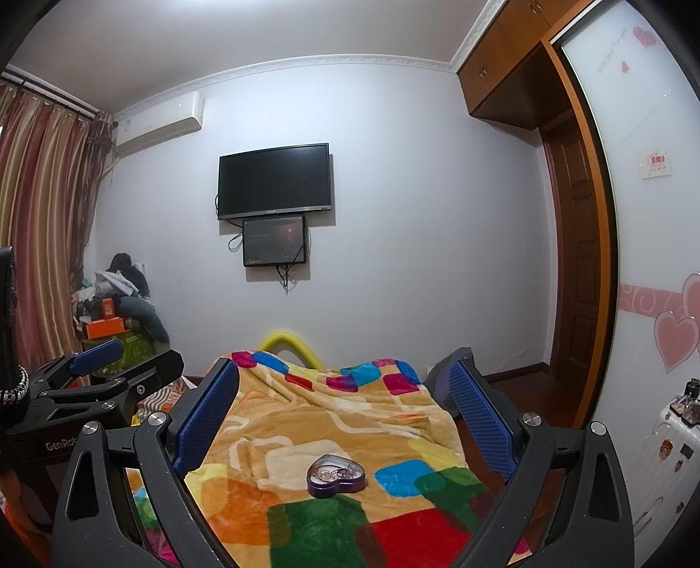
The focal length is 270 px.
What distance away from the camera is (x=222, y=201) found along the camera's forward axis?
153.1cm

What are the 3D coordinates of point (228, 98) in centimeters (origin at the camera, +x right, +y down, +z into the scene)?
(-84.1, -142.7, 151.8)

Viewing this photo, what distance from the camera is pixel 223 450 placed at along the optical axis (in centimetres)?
46.6

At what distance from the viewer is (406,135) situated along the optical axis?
61.87 inches

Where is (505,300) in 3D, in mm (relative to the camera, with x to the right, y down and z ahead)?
(1188, 85, 1693)

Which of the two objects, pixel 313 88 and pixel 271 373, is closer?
pixel 271 373

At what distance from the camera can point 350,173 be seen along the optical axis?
1596 mm

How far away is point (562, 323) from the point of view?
1.540 m

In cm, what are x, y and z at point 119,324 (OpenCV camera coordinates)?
(-138.4, 22.2, 126.4)

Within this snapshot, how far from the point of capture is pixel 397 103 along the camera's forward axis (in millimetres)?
1546

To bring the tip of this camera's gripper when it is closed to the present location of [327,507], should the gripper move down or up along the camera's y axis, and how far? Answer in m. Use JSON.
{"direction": "down", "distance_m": 0.315}

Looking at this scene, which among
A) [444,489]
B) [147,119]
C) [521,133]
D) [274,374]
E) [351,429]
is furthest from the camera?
[521,133]

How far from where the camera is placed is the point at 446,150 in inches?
62.34

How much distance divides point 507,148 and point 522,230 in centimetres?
65.5

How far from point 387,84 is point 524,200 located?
1331 mm

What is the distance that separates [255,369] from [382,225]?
3.771ft

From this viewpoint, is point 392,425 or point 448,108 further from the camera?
point 448,108

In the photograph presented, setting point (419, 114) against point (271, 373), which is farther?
point (419, 114)

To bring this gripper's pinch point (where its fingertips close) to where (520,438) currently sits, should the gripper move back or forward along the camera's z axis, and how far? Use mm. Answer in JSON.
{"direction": "back", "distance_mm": 56}

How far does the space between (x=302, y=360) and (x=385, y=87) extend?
6.558ft

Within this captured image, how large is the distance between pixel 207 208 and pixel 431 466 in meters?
1.829

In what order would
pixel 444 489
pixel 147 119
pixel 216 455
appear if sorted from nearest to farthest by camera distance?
1. pixel 444 489
2. pixel 216 455
3. pixel 147 119

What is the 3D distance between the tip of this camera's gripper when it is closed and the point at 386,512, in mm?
359

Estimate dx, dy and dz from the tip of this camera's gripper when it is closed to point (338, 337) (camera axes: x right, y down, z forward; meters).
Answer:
(-0.014, 0.273, 1.567)

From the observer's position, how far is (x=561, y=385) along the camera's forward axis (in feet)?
4.803

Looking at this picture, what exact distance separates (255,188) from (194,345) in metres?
1.152

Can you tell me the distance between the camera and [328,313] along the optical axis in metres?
1.681
